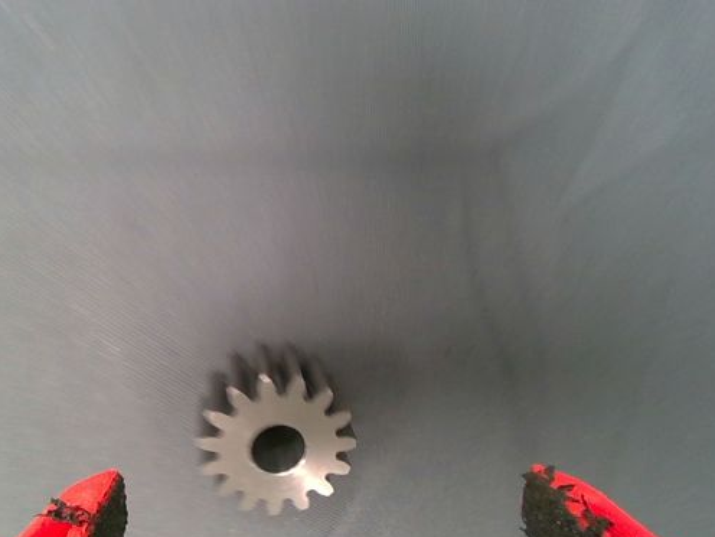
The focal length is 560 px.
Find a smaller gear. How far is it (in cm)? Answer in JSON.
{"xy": [277, 446], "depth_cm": 15.2}
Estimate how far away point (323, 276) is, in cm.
15.7
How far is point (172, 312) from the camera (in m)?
0.155
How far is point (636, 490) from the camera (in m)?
0.197
